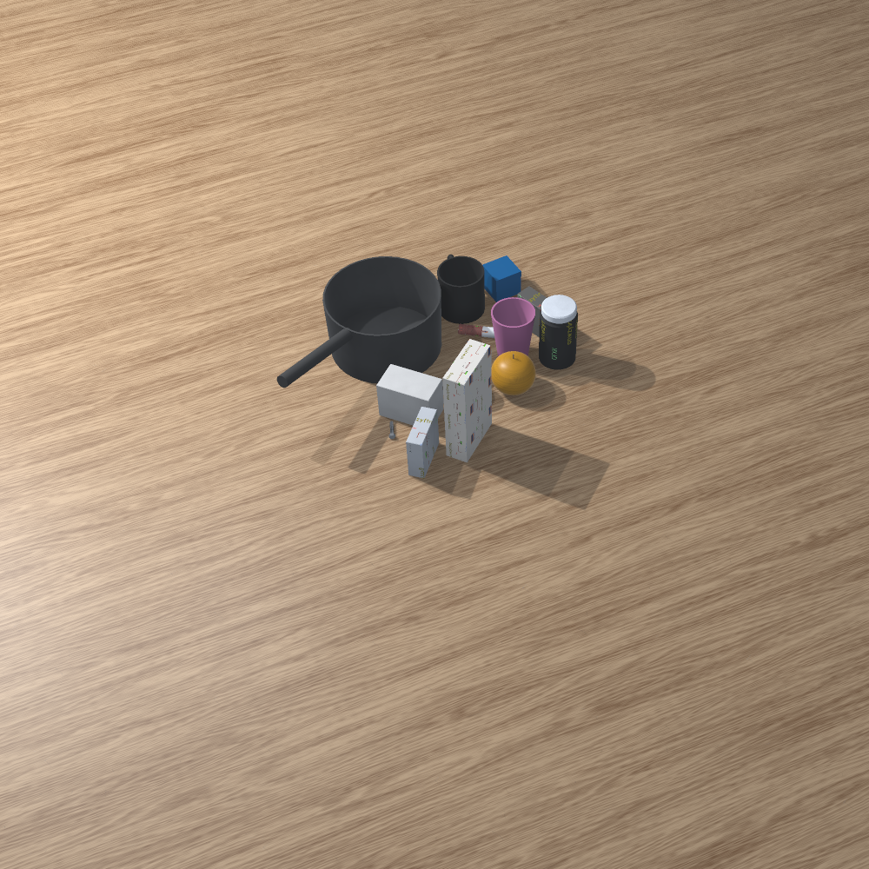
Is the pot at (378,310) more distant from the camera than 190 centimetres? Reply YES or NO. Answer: YES
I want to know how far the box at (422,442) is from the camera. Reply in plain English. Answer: It's roughly 205 centimetres from the lens.
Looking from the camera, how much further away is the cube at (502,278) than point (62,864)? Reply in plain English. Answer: Depth difference is 65 centimetres.
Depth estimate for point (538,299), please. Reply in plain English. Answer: Its depth is about 228 centimetres.
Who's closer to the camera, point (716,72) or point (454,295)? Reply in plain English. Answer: Point (454,295) is closer to the camera.
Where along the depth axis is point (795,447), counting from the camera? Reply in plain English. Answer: Point (795,447) sits about 212 centimetres away.
